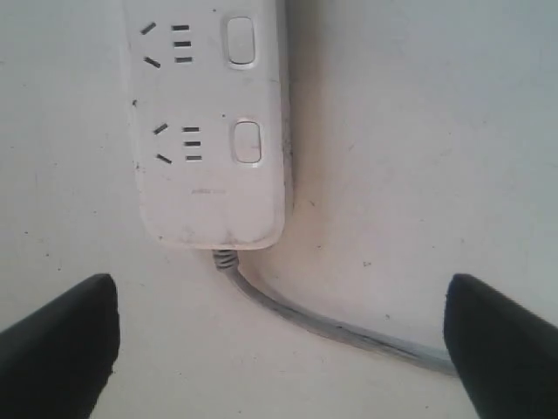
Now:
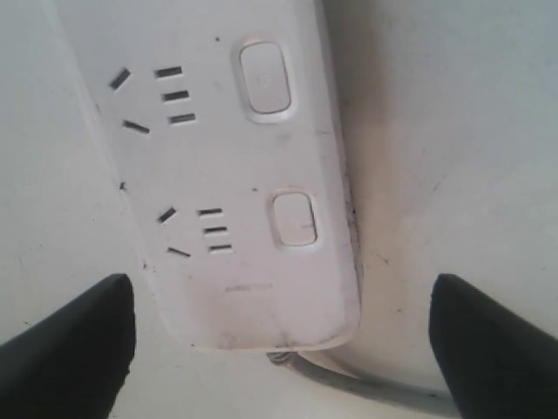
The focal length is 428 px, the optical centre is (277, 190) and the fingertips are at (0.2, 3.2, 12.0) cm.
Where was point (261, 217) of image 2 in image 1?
[225, 137]
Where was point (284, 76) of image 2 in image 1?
[252, 40]
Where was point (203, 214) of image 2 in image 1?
[186, 130]
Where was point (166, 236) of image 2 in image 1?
[157, 145]
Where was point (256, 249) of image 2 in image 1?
[218, 161]
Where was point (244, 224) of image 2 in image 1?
[213, 141]
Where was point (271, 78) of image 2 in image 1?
[244, 40]
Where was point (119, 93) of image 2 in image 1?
[145, 37]
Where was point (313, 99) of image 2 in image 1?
[269, 59]
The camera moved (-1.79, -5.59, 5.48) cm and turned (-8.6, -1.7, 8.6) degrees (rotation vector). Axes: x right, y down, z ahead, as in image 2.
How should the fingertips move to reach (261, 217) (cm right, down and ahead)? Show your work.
Same point in image 1: (225, 137)
Lens distortion: small
Without the rotation = (225, 137) rotated by (8.6, 1.7, -8.6) degrees = (224, 78)
Disparity in y = 78 - 217 = -139 px
Pixels from centre = 78 - 190 = -112 px
Depth = (focal length * move down - pixels from centre * move ahead) / disparity = (428 * (-5.59) - (-112) * 5.48) / (-139) = (-2392.52 - (-613.76)) / (-139) = -1778.76 / (-139) = 12.8 cm
Right of the camera = (x - centre x) * depth / focal length = (261 - 277) * 12.8 / 428 = -0.5 cm
Down from the camera = (y - centre y) * depth / focal length = (217 - 190) * 12.8 / 428 = 0.8 cm
Offset = (right, down, depth) - fingertips = (-0.5, 0.8, 12.8) - (0.2, 3.2, 12.0) = (-0.7, -2.4, 0.8) cm
Between the fingers? no
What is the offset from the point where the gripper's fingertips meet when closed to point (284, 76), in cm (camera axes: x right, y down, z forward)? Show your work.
Same point in image 1: (252, 40)
Lens distortion: small
Without the rotation = (252, 40) rotated by (8.6, 1.7, -8.6) degrees = (235, -31)
Disparity in y = -31 - 76 = -107 px
Pixels from centre = -31 - 190 = -221 px
Depth = (focal length * move down - pixels from centre * move ahead) / disparity = (428 * (-5.59) - (-221) * 5.48) / (-107) = (-2392.52 - (-1211.08)) / (-107) = -1181.44 / (-107) = 11.0 cm
Right of the camera = (x - centre x) * depth / focal length = (284 - 277) * 11.0 / 428 = 0.2 cm
Down from the camera = (y - centre y) * depth / focal length = (76 - 190) * 11.0 / 428 = -2.9 cm
Offset = (right, down, depth) - fingertips = (0.2, -2.9, 11.0) - (0.2, 3.2, 12.0) = (0.0, -6.1, -1.0) cm
Between the fingers? no
